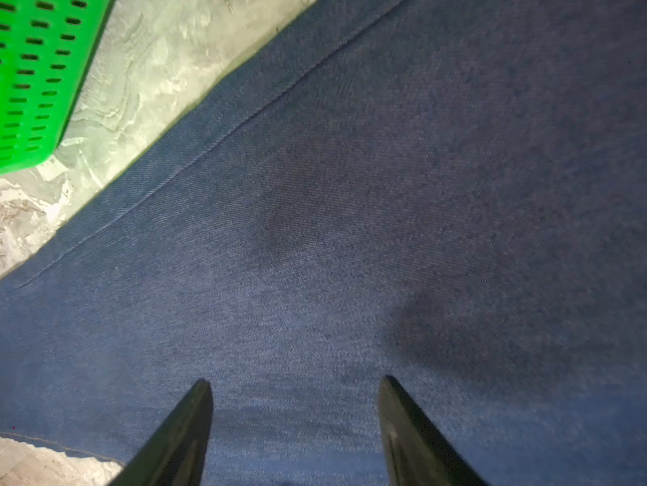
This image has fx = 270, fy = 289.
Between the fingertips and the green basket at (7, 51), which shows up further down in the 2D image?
the fingertips
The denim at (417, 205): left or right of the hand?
right
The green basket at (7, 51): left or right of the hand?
left
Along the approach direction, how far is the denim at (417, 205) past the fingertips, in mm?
about 27 mm
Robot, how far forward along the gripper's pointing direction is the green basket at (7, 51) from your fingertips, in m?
about 0.058 m
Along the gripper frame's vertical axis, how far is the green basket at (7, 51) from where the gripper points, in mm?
100 mm up
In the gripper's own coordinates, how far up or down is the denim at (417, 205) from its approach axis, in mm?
55 mm up
